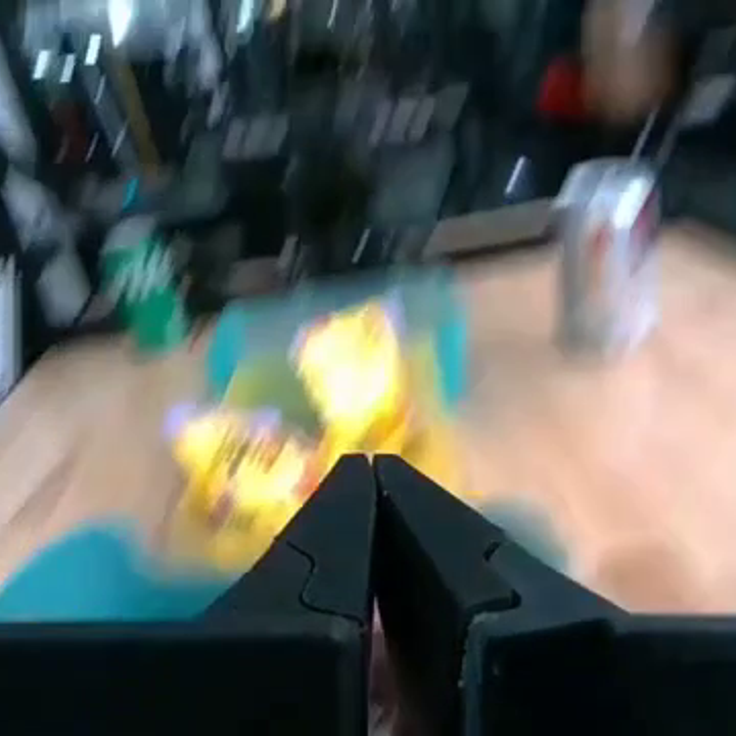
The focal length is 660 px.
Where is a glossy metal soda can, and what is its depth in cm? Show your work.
Pixel: (610, 203)
Edges: (561, 257), (655, 257)
Apparent size = 655 − 561 = 94 px
True size ≈ 6.6 cm
Depth = focal length × true size ÷ apparent size = 660 × 6.6 ÷ 94 = 46.3 cm
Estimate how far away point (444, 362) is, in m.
0.47
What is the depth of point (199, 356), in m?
0.66
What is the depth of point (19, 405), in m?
0.64
